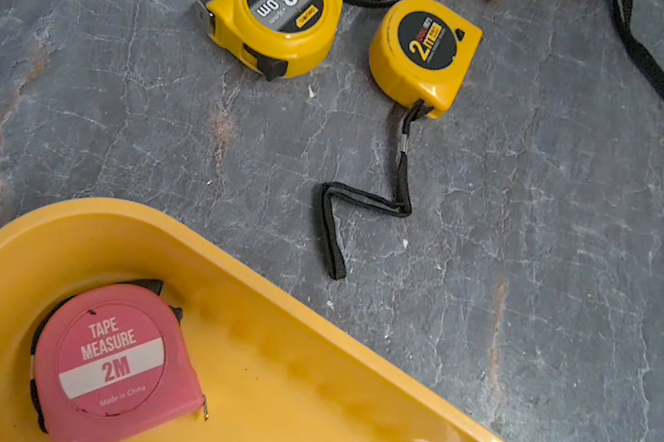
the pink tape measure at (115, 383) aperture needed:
6.0 centimeters.
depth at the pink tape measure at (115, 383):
20.6 centimeters.
